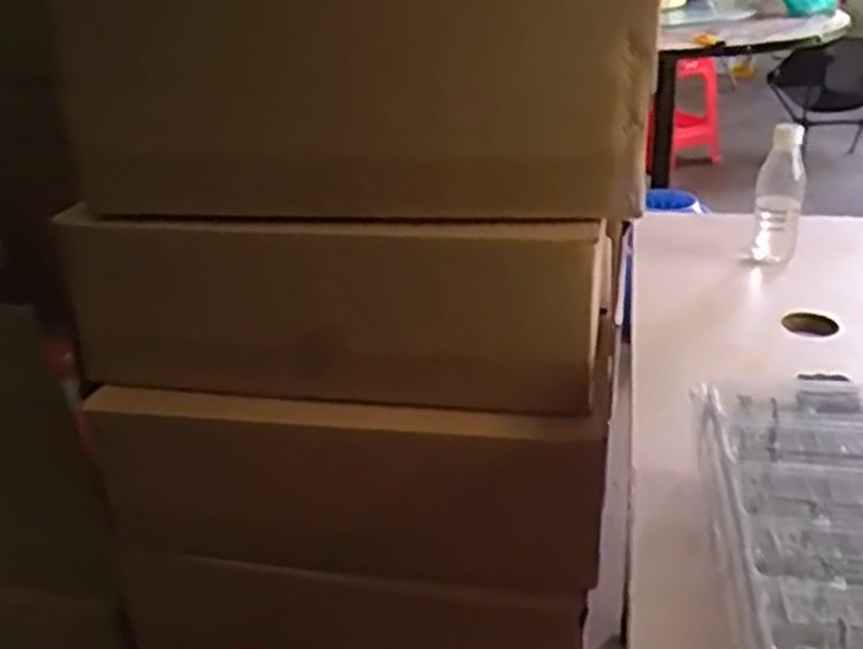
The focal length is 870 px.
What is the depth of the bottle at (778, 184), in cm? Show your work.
Endpoints: (787, 122), (772, 265)
Physical span ≈ 17.9 cm
Span in the image = sqrt((787 - 772)^2 + (265 - 122)^2) = 144 px
Distance = focal length * physical span / span in the image = 870 * 17.9 / 144 = 108.1 cm
